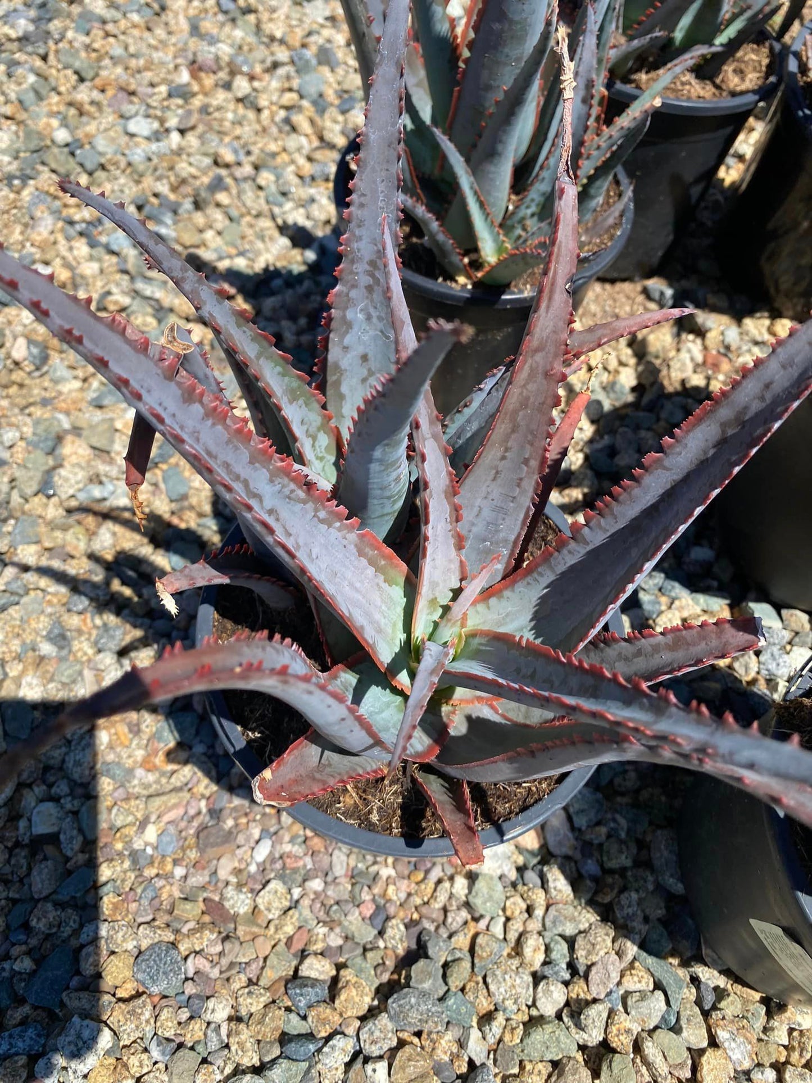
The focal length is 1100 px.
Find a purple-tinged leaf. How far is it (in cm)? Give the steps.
Location: (525, 395)
Endpoints: (486, 560), (564, 44)
Span in pixels = sqrt((564 - 486)^2 + (560 - 44)^2) = 522 px
Physical span: about 30.7 cm
Distance from the camera = focal length * physical span / span in pixels = 1100 * 30.7 / 522 = 64.7 cm
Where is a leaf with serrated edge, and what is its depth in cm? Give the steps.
Location: (237, 341)
Endpoints: (68, 181), (335, 477)
Span in pixels = sqrt((335 - 68)^2 + (477 - 181)^2) = 399 px
Physical span: about 23.7 cm
Distance from the camera = focal length * physical span / span in pixels = 1100 * 23.7 / 399 = 65.3 cm
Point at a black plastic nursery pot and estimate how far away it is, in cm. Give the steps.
Location: (364, 835)
Endpoints: (205, 702), (546, 819)
Span in pixels = sqrt((546 - 205)^2 + (819 - 702)^2) = 361 px
Physical span: about 24.7 cm
Distance from the camera = focal length * physical span / span in pixels = 1100 * 24.7 / 361 = 75.3 cm
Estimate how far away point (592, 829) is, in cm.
92.2
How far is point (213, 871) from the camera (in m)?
0.868
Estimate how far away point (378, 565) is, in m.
0.646
